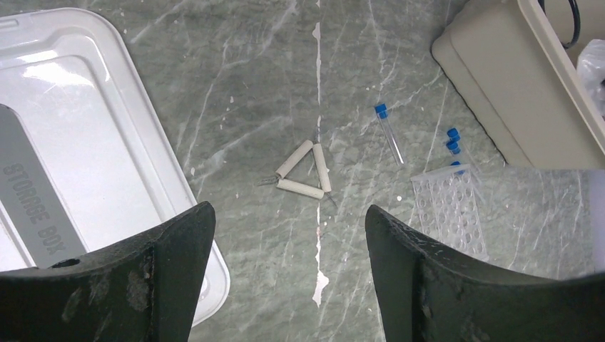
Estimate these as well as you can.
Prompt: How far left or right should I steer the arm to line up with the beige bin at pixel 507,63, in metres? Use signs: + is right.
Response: +0.249

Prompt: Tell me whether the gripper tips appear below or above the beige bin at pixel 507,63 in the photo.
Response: below

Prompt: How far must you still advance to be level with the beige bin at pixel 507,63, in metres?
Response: 0.251

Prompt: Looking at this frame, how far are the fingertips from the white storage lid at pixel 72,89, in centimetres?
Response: 22.3

